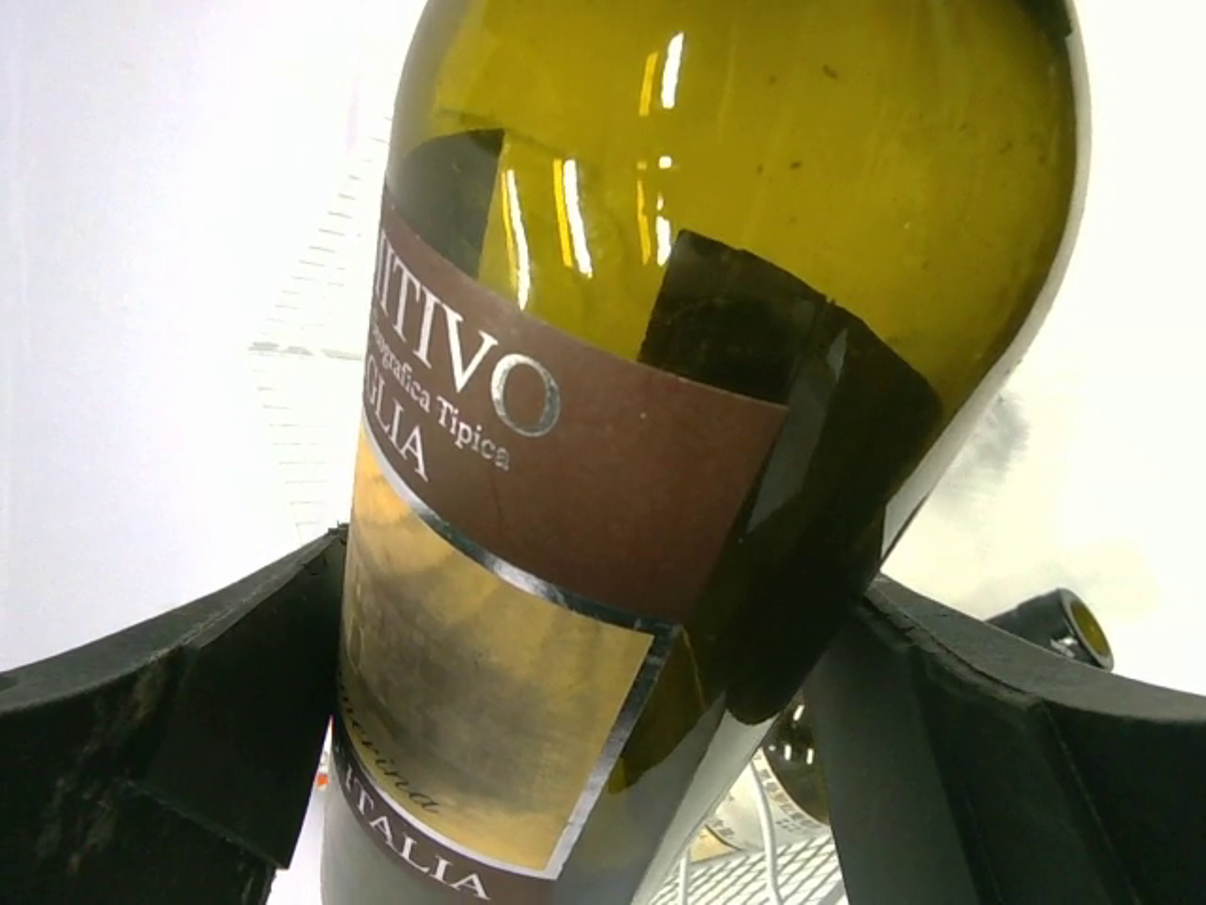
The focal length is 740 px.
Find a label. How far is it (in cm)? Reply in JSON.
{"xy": [554, 485], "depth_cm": 7.6}
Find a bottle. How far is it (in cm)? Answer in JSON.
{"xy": [722, 259], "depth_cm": 6.4}
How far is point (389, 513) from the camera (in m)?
0.090
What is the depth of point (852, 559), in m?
0.087
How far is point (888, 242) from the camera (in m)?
0.065
